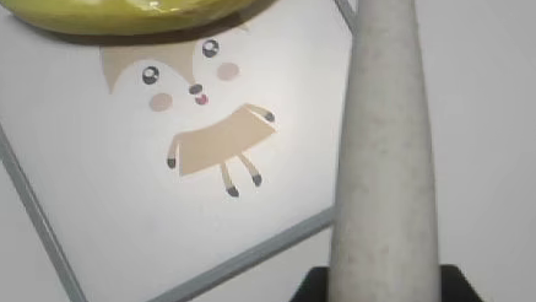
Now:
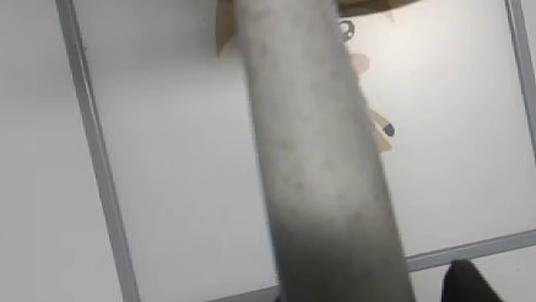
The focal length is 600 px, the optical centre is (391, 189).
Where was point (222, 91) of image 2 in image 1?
[120, 121]
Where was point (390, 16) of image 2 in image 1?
[245, 28]
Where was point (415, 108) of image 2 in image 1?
[284, 94]
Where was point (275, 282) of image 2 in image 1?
[206, 266]
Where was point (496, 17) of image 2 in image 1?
[328, 10]
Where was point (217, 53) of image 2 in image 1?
[110, 91]
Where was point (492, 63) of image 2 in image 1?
[335, 44]
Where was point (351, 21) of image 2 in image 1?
[214, 39]
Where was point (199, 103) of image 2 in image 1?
[103, 136]
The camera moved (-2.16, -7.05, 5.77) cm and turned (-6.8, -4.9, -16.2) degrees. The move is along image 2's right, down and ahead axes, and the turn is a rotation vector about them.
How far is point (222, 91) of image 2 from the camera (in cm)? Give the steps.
In image 1: (120, 121)
Lens distortion: small
Corrected for the turn = (120, 121) rotated by (6.8, 4.9, 16.2) degrees = (212, -14)
Parallax in y = -14 - 91 = -105 px
Pixels from centre = -14 - 189 = -203 px
Depth = (focal length * move down - pixels from centre * move ahead) / parallax = (600 * (-7.05) - (-203) * 5.77) / (-105) = (-4230 - (-1171.31)) / (-105) = -3058.69 / (-105) = 29.1 cm
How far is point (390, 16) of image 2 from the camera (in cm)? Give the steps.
In image 1: (245, 28)
Lens distortion: small
Corrected for the turn = (245, 28) rotated by (6.8, 4.9, 16.2) degrees = (355, -76)
Parallax in y = -76 - 16 = -92 px
Pixels from centre = -76 - 189 = -265 px
Depth = (focal length * move down - pixels from centre * move ahead) / parallax = (600 * (-7.05) - (-265) * 5.77) / (-92) = (-4230 - (-1529.05)) / (-92) = -2700.95 / (-92) = 29.4 cm
